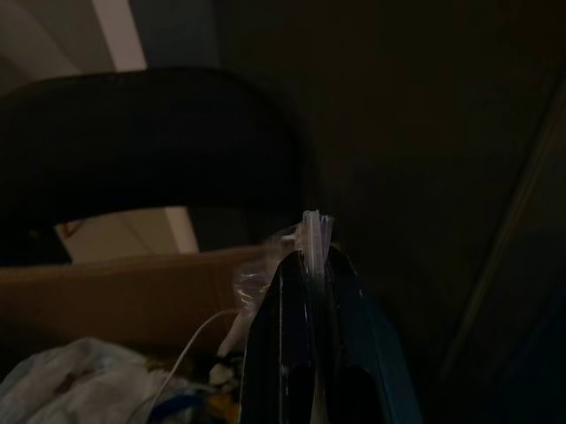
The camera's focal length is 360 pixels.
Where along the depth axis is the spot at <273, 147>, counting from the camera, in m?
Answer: 0.470m
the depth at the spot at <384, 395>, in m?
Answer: 0.063m
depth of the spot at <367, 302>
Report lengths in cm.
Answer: 8.1cm
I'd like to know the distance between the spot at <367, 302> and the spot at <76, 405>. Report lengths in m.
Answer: 0.378m
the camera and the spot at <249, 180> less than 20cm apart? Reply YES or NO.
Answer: NO
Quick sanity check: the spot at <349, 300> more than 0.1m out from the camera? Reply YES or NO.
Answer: NO
